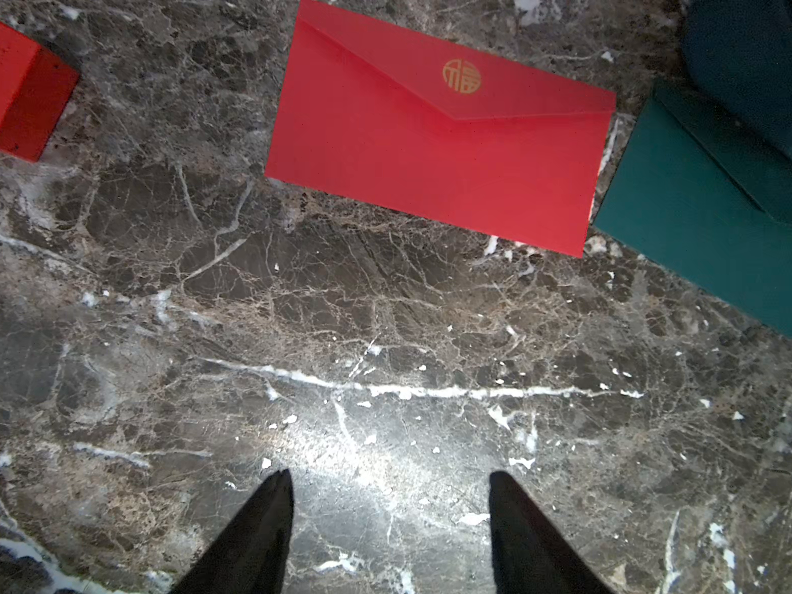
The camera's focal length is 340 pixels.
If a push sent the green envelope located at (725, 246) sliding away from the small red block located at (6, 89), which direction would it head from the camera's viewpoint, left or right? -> right
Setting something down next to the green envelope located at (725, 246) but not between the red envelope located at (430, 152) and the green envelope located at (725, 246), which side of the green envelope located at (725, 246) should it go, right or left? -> right
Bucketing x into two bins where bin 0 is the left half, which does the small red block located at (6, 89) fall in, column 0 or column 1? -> column 0
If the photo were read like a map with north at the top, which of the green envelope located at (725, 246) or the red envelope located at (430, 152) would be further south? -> the green envelope
